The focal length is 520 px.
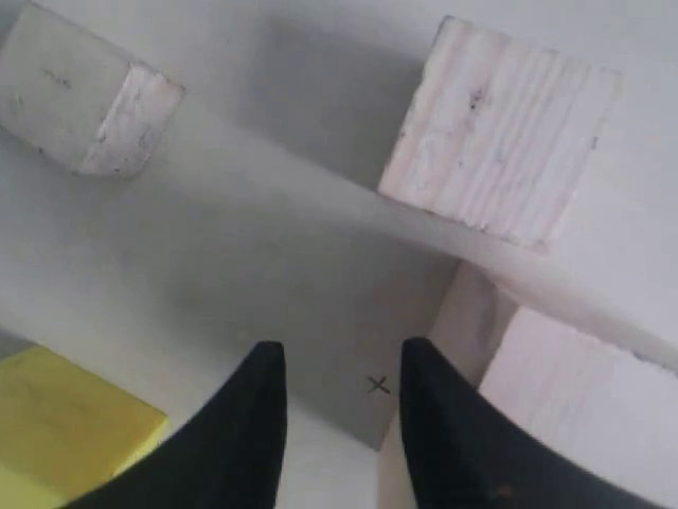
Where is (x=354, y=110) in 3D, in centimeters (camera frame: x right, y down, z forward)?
(0.6, -4.6, 19.4)

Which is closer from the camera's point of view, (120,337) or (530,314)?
(530,314)

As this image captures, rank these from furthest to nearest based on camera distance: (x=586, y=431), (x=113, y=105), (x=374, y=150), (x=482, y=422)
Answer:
(x=374, y=150) > (x=113, y=105) > (x=586, y=431) > (x=482, y=422)

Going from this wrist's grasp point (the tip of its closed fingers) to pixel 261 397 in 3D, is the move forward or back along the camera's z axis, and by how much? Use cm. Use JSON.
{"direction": "back", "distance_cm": 3.0}

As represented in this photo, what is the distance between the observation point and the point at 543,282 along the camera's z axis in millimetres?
191

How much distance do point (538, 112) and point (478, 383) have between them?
0.229 feet

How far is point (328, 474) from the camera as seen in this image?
204 millimetres

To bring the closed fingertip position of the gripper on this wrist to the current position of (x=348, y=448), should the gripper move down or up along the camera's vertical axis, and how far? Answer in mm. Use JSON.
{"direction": "down", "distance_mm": 49}

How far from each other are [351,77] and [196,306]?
10.6 centimetres

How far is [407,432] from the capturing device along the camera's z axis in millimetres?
111

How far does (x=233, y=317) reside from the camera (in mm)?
203

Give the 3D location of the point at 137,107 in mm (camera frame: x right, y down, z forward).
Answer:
(-66, -41, 172)

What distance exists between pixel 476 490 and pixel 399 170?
3.54 inches

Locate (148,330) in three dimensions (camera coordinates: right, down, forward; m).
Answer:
(-0.074, 0.038, 0.207)

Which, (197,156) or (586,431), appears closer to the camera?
(586,431)

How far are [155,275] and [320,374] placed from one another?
0.075 metres

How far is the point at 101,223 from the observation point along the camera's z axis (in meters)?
0.206

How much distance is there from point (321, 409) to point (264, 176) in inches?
3.64

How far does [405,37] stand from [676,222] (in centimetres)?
11.6

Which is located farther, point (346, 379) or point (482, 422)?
point (346, 379)

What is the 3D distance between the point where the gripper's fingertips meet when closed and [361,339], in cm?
8.0

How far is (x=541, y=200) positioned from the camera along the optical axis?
137 millimetres

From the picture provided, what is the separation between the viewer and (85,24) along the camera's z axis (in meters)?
0.202

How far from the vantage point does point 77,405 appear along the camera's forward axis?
187 millimetres

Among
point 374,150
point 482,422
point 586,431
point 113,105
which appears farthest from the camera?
point 374,150

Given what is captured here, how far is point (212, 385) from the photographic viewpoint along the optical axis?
0.675 ft

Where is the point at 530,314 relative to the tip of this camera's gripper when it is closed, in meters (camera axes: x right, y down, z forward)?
(0.042, -0.016, -0.002)
